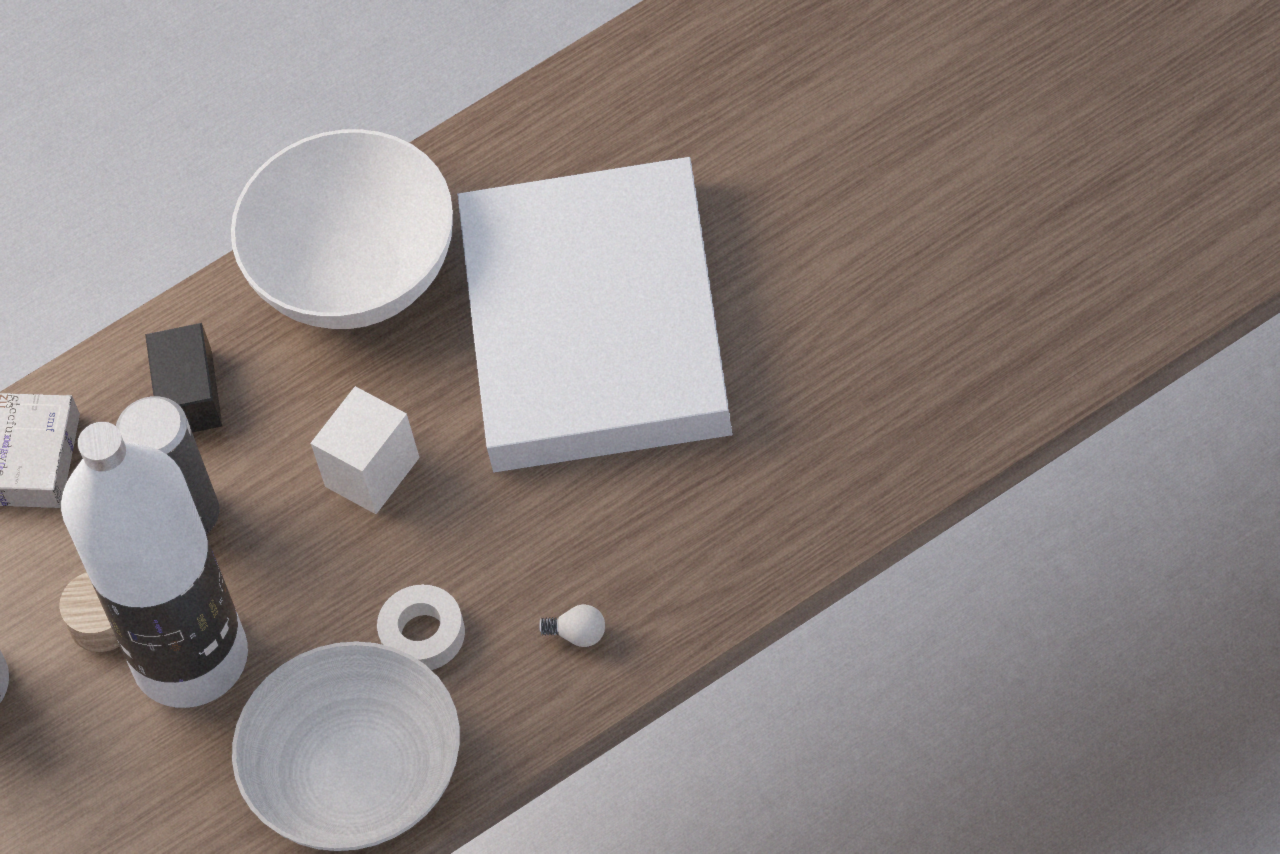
From the lens, the block located at (365,450) is about 3.17 meters away.
Measured from the camera, the surface at (1087,498) sits behind the bottle located at (153,569) by 0.93 meters.
Between the bulb located at (576,625) and the surface at (1184,715), the one more in the foreground is the bulb located at (576,625).
The segment joining the block located at (365,450) and the bulb located at (576,625) has a length of 0.21 meters.
The surface at (540,803) is at a depth of 3.80 meters.
